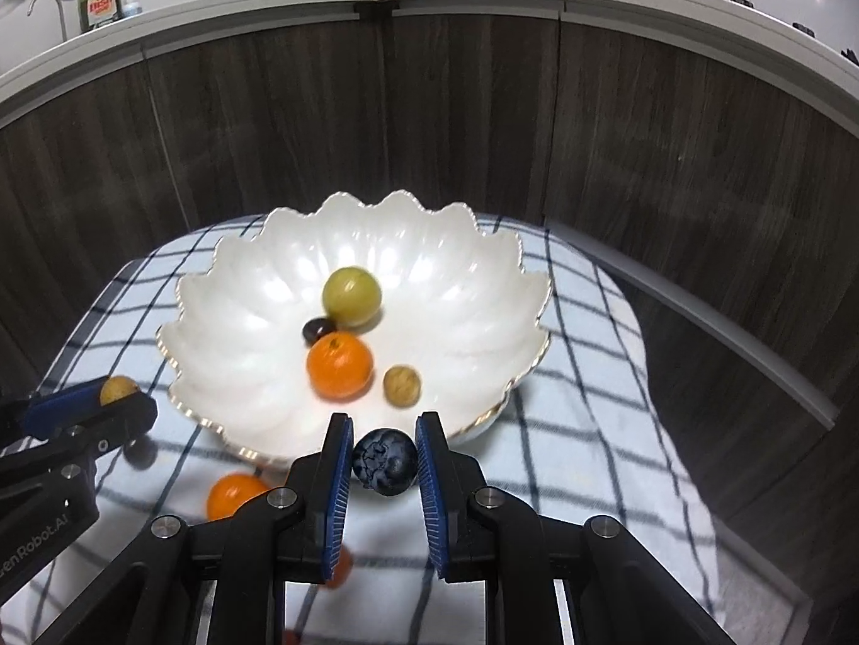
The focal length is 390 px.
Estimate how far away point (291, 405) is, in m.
0.266
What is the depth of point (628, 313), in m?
0.323
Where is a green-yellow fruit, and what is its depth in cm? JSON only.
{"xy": [351, 296], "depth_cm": 29.5}
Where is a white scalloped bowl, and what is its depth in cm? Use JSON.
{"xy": [463, 307], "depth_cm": 32.1}
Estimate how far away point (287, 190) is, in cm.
68.6
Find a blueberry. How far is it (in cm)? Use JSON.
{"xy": [386, 461], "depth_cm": 10.9}
